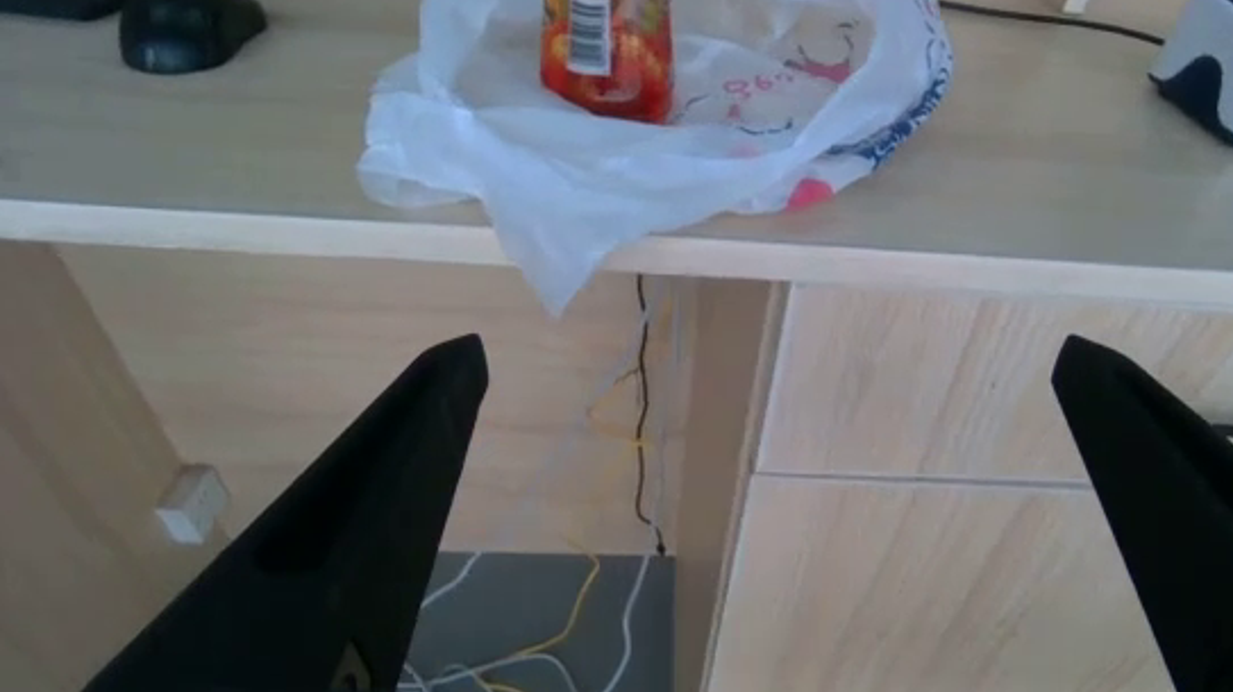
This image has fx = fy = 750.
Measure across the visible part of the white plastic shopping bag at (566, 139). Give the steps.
Actual size ≈ 24.5 cm
Opposite edges: (368, 139), (904, 139)
Size in the image = 904 − 368 = 536 px
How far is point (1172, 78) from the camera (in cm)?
50.2
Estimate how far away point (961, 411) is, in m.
0.41
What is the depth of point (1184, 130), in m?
0.47
